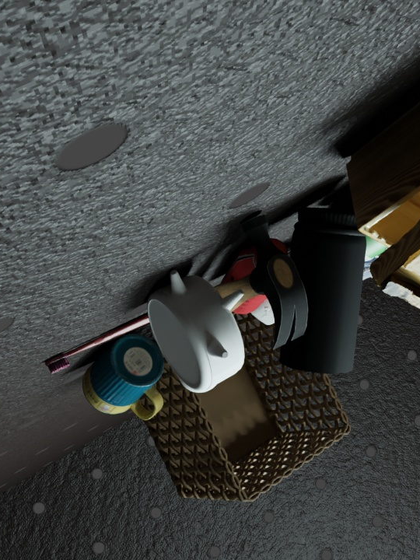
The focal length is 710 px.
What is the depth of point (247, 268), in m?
0.848
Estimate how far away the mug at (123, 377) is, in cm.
99.6
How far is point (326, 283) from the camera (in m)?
0.774
